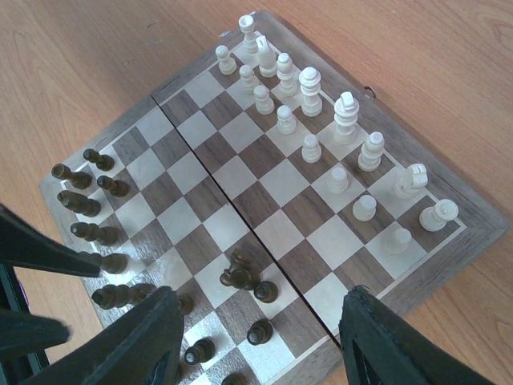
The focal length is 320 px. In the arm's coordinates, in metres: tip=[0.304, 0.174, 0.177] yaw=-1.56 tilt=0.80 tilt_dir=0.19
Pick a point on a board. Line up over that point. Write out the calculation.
Board: at (220, 182)
Spot straight below the gripper: (296, 301)
Gap right in the image ≈ -0.061 m
Gap up in the image ≈ 0.095 m
Image right, in the arm's axes = (cos(yaw), sin(yaw)) = (cos(-1.56), sin(-1.56)) = (0.011, -1.000)
Image up, in the arm's axes = (-sin(yaw), cos(yaw)) = (1.000, 0.011)
Move = gap right × image right + gap up × image up = -0.061 × (0.011, -1.000) + 0.095 × (1.000, 0.011) = (0.094, 0.062) m
Goal = tip + move = (0.304, 0.174) + (0.094, 0.062) = (0.398, 0.236) m
Distance to move = √(0.094² + 0.062²) = 0.113 m
Lined up already (within 0.02 m)? 0.113 ≥ 0.02, so no
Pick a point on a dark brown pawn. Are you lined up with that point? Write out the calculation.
Dark brown pawn: at (78, 180)
Spot straight below the gripper: (296, 301)
Gap right in the image ≈ -0.193 m
Gap up in the image ≈ 0.102 m
Image right, in the arm's axes = (cos(yaw), sin(yaw)) = (cos(-1.56), sin(-1.56)) = (0.011, -1.000)
Image up, in the arm's axes = (-sin(yaw), cos(yaw)) = (1.000, 0.011)
Move = gap right × image right + gap up × image up = -0.193 × (0.011, -1.000) + 0.102 × (1.000, 0.011) = (0.100, 0.194) m
Goal = tip + move = (0.304, 0.174) + (0.100, 0.194) = (0.404, 0.368) m
Distance to move = √(0.100² + 0.194²) = 0.218 m
Lined up (within 0.02 m)? 0.218 ≥ 0.02, so no
